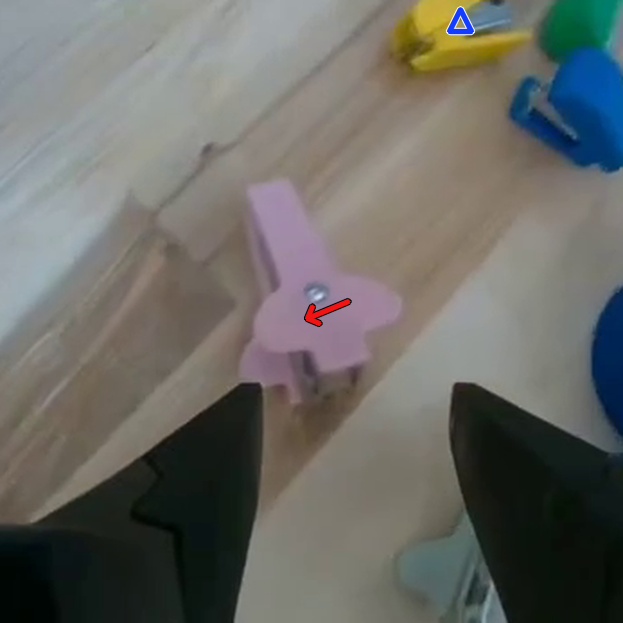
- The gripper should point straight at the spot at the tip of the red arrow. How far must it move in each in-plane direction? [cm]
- Left: 1.0 cm and up: 0.9 cm
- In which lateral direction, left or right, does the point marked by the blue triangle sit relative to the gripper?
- Right
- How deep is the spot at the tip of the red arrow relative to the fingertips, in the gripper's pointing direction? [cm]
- 2.2 cm
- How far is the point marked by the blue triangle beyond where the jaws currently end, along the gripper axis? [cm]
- 8.9 cm
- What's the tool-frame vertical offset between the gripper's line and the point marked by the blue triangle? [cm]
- Up: 7.6 cm
